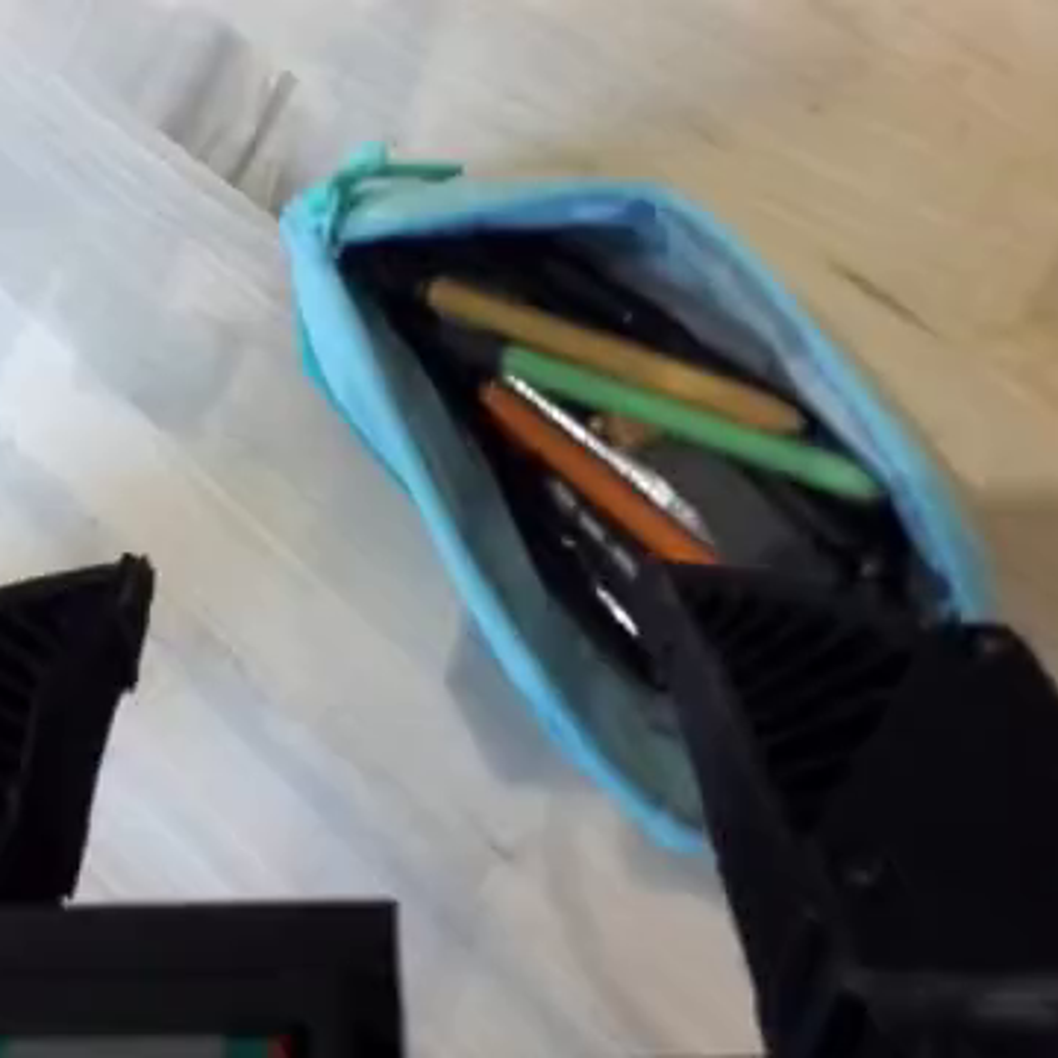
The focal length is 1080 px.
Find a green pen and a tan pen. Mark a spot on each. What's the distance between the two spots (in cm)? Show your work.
Green pen: pixel (762, 451), depth ≈ 29.9 cm
Tan pen: pixel (462, 304), depth ≈ 32.1 cm
Difference across the image ≈ 9.3 cm
Depth difference = 32.1 - 29.9 = 2.2 cm
Straight-line distance = √(difference across the image² + depth difference²) = √(9.3² + 2.2²) = 9.6 cm
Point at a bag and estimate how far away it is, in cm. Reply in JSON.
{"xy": [480, 545], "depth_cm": 27.7}
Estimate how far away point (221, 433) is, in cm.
41.2
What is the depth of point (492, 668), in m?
0.37
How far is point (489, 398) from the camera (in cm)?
33.0
